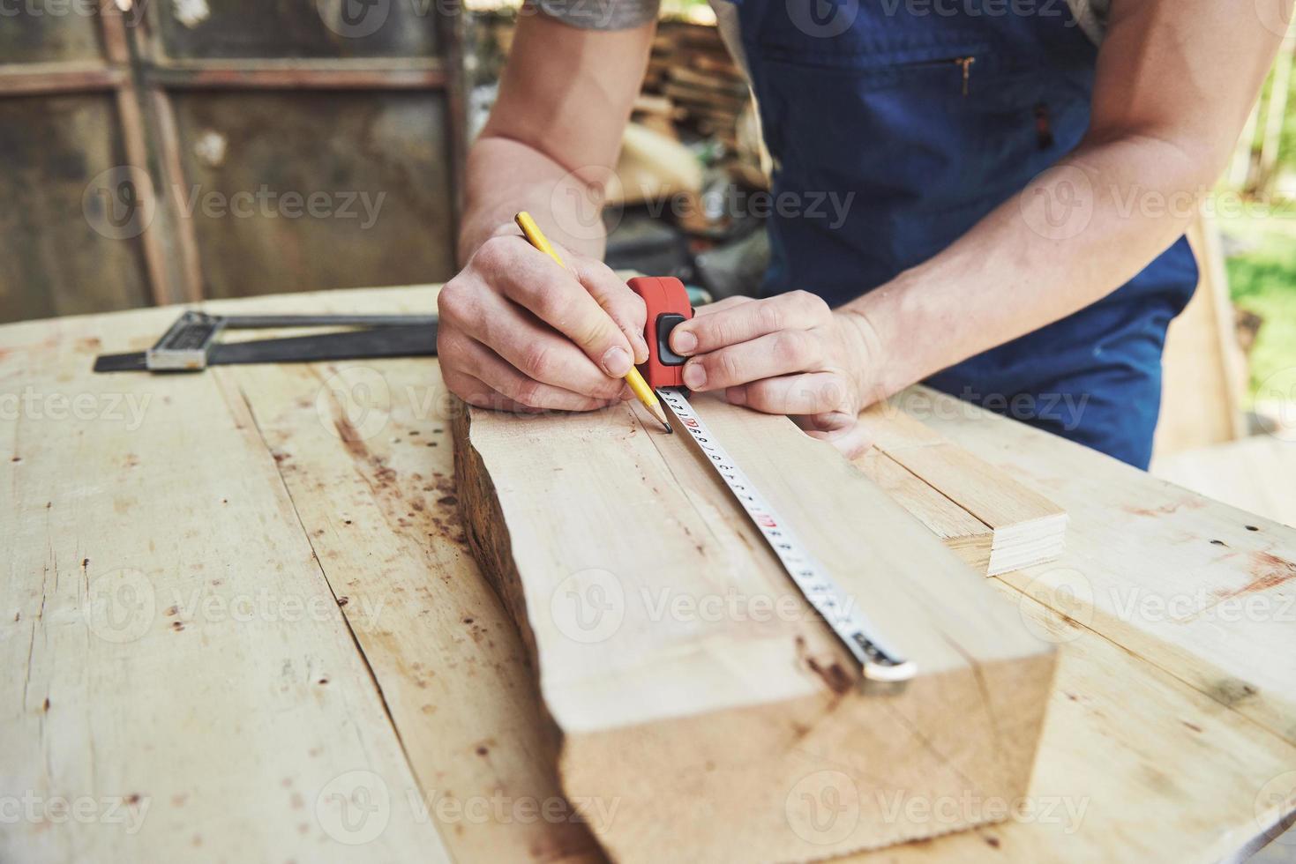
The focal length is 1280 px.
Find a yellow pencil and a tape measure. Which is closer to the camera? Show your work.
Yellow pencil: pixel (633, 373), depth ≈ 73.0 cm
Tape measure: pixel (749, 494), depth ≈ 64.6 cm
Comparison: 64.6 < 73.0
Closer: tape measure
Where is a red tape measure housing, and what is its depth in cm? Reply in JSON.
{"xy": [661, 326], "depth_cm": 74.6}
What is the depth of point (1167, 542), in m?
0.73
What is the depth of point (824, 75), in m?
0.96
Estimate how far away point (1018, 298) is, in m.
0.83
